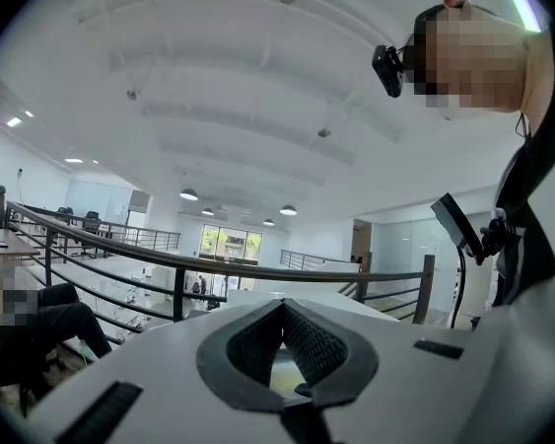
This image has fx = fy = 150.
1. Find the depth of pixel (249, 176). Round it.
521 cm
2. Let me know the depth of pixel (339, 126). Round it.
277 cm
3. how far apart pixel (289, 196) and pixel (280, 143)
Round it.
296 cm
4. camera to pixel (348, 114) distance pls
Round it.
231 cm
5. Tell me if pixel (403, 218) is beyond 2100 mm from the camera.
yep
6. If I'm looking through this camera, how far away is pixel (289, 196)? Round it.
644 cm
